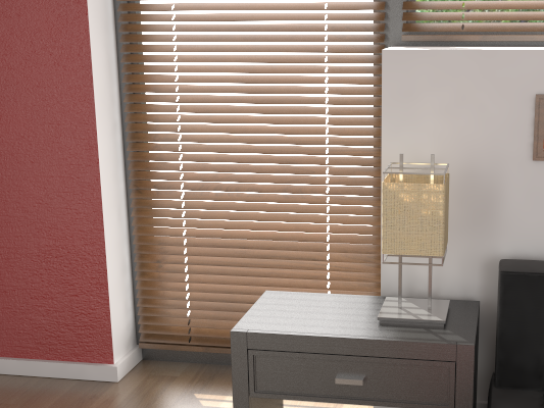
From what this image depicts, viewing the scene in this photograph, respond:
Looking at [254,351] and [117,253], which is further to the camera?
[117,253]

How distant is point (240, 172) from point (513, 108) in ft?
3.35

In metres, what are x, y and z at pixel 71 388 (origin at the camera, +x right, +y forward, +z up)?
(-0.72, 3.31, -0.67)

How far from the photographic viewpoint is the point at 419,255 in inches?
101

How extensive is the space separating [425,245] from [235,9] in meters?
1.12

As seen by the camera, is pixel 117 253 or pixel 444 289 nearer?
pixel 444 289

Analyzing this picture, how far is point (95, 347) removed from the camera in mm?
3363

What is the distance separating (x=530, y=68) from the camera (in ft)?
8.78

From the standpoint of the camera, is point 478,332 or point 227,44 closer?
point 478,332

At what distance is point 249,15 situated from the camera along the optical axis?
3.15 m

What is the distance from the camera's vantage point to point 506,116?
2721mm

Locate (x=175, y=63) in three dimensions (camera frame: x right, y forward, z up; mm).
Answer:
(-345, 3314, 502)

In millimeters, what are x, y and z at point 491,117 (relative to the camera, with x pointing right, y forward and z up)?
(670, 2735, 264)

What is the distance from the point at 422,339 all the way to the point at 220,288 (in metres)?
1.08

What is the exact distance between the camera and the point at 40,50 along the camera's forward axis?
317cm

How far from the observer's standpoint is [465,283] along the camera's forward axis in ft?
9.38

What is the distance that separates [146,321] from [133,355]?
0.14m

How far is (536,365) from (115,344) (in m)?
1.54

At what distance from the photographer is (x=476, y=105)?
274 cm

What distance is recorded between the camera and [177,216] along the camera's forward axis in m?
3.36

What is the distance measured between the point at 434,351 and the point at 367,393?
0.24 metres

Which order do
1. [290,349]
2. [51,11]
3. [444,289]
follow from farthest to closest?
1. [51,11]
2. [444,289]
3. [290,349]

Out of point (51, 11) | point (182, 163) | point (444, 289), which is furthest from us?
point (182, 163)
